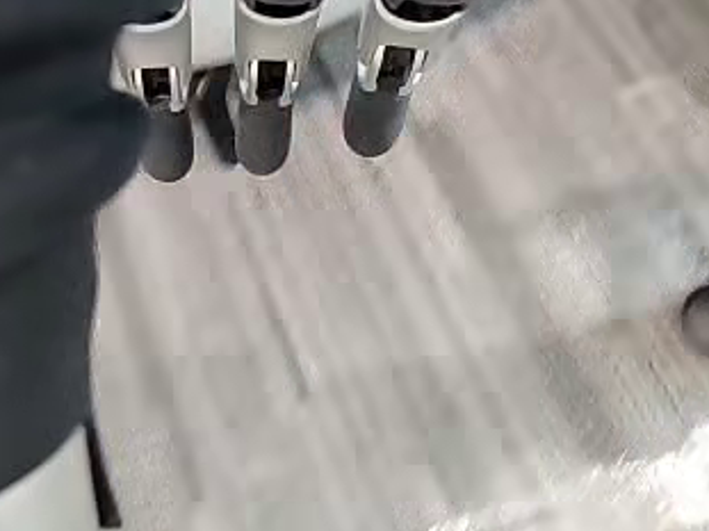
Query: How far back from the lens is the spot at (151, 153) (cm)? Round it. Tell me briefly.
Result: I'd estimate 15 centimetres.
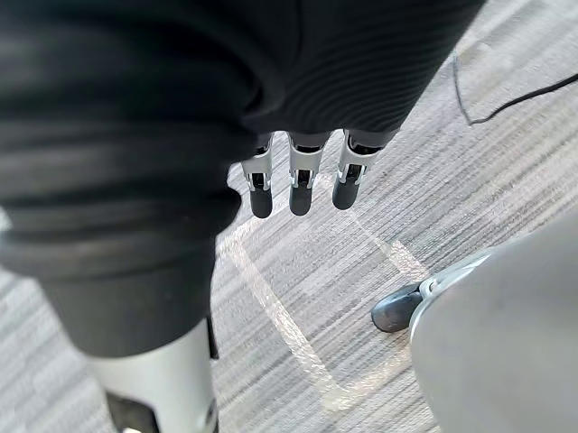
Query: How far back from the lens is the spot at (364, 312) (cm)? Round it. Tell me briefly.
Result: I'd estimate 55 centimetres.
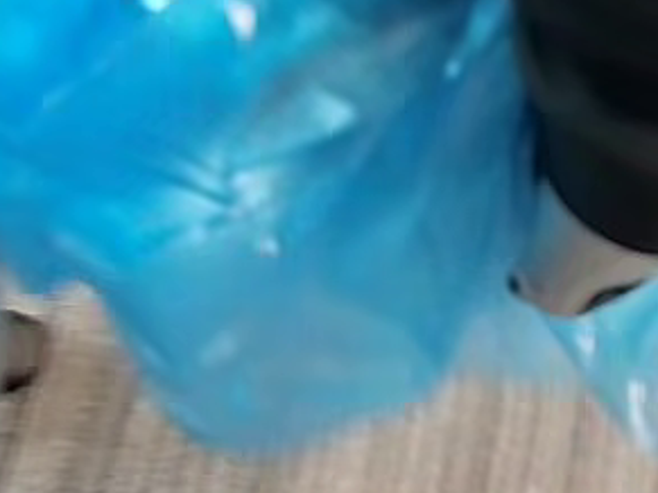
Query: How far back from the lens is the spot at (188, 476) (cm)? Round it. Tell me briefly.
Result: I'd estimate 58 centimetres.
